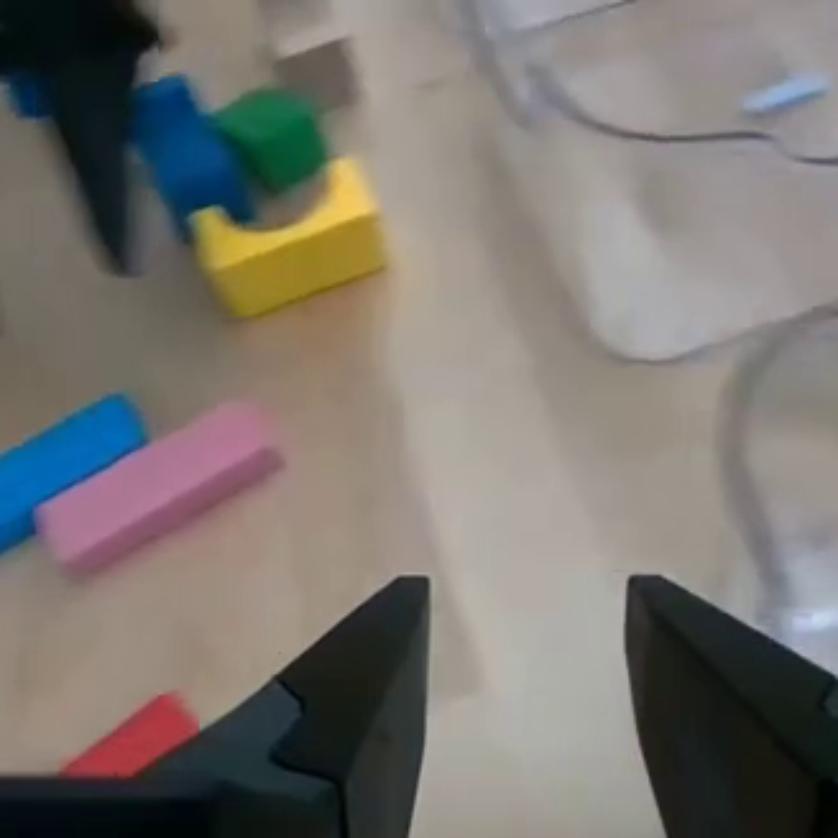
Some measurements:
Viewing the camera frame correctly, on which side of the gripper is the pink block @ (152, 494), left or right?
Left.

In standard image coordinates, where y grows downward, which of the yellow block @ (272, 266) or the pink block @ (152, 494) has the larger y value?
The pink block.

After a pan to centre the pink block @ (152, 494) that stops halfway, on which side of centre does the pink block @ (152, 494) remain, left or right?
Left.

